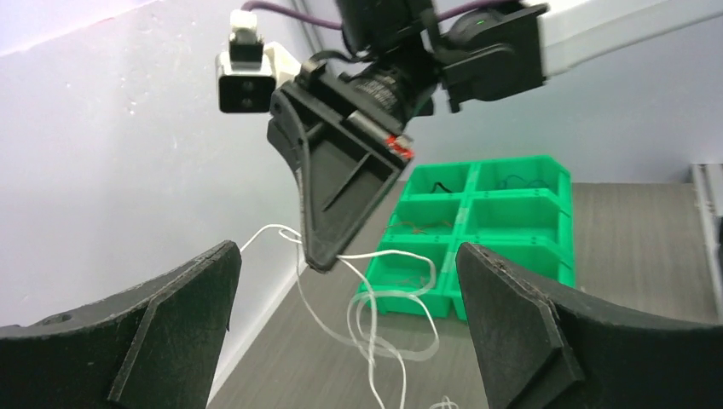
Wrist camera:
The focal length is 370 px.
Operator: From where the camera sits, does the surface at 204,143 lie nearer than the surface at 533,354?
[A] No
[B] Yes
Robot: [A] No
Operator: Which is the closer of the two, the surface at 512,83 or the surface at 496,148?
[A] the surface at 496,148
[B] the surface at 512,83
Robot: [B] the surface at 512,83
Operator: How far is it from the surface at 512,83 over to the surface at 222,191?
[A] 94.3 cm
[B] 154.4 cm
[C] 57.5 cm
[D] 35.1 cm
Robot: [C] 57.5 cm
Operator: What's the distance from my viewpoint to the surface at 490,62?
[A] 26.8 cm
[B] 56.3 cm
[C] 38.8 cm
Robot: [A] 26.8 cm
Operator: camera to the surface at 408,81 distance pls
[A] 13.1 cm
[B] 62.9 cm
[C] 28.7 cm
Robot: [C] 28.7 cm
